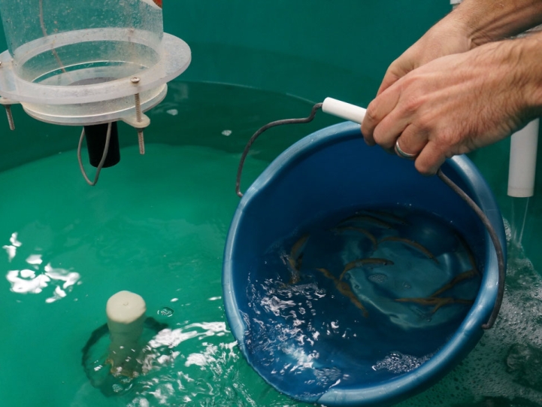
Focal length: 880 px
Query: Need to know how long the metal bolt seen at 139,119 is before moving on. Report lengths in metres. Round it. Reply in plain English.
Result: About 0.08 meters, I think.
Query: How wide should I open the fingers to get around the white plastic cap seen at 124,311? Report lengths in metres. Round it. Reply in plain English.
Result: Best guess: 0.05 meters.
Query: Judging from the image, how far is the white plastic cap seen at 124,311 from the metal bolt seen at 139,119? Report lengths in metres. Round it. Reply in plain English.
Result: Best guess: 0.25 meters.
